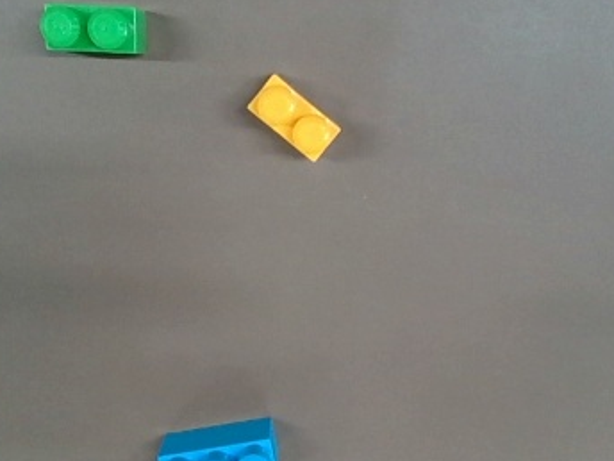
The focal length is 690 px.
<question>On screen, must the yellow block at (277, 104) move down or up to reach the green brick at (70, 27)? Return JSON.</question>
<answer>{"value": "up"}</answer>
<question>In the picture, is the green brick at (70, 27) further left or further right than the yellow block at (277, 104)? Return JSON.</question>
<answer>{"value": "left"}</answer>
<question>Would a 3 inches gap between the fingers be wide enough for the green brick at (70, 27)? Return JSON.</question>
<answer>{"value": true}</answer>
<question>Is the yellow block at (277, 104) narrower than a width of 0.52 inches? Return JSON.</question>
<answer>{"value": false}</answer>
